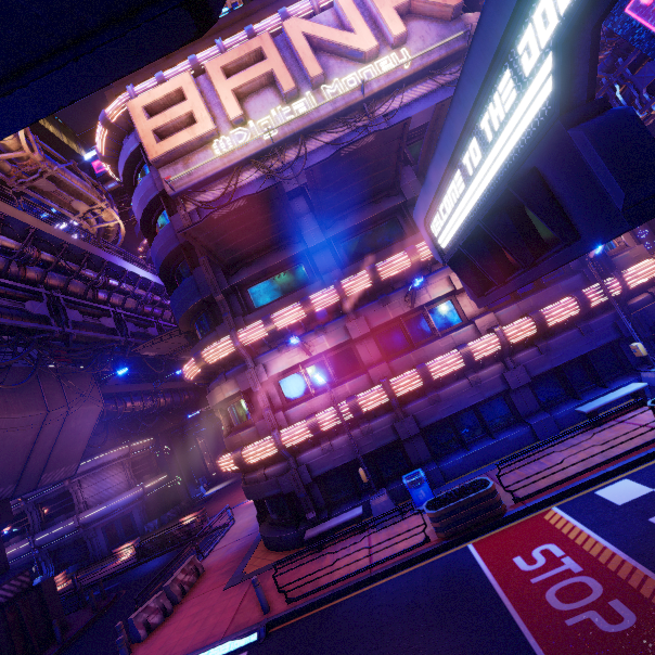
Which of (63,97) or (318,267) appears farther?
(318,267)

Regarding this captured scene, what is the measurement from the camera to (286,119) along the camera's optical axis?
52.3ft

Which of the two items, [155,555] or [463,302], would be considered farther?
[155,555]

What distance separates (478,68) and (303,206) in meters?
15.1

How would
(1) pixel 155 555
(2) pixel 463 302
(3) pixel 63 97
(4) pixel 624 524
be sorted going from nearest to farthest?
(3) pixel 63 97
(4) pixel 624 524
(2) pixel 463 302
(1) pixel 155 555

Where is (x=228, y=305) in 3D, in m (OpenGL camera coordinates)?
(-4.64, 1.04, -16.08)

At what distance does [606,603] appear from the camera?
21.3ft

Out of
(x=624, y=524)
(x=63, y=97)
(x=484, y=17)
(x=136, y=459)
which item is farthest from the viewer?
(x=136, y=459)

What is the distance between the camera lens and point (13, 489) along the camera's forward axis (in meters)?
18.5

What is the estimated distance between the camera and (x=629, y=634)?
5.80 meters

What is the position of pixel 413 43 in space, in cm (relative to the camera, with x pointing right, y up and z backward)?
(391, 1292, -1588)

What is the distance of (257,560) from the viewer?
15.3 m

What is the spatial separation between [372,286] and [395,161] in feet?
17.1

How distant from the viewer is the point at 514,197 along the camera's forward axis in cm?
278

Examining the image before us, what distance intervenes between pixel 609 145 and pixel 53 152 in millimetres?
28428

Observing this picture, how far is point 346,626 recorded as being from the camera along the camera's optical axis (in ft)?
29.4

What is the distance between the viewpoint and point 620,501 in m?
8.98

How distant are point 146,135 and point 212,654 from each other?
19.9 meters

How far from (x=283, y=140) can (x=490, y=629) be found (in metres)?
18.1

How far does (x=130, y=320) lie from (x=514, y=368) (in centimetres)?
2484

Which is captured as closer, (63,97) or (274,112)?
(63,97)

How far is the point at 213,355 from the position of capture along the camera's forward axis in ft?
50.0

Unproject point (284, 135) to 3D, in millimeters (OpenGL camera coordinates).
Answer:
(-1987, 8851, -15916)
